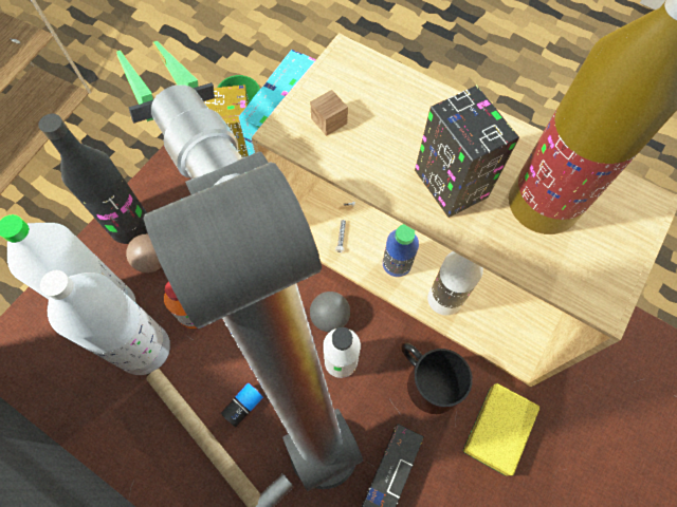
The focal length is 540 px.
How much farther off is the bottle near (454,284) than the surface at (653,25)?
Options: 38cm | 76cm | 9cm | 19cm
38cm

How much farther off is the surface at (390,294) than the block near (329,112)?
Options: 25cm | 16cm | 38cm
25cm

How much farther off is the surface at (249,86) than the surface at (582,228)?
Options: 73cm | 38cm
38cm

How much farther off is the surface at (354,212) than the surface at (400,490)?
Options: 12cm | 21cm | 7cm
21cm

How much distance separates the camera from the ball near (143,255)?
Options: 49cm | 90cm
90cm

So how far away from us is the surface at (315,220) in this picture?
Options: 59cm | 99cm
99cm

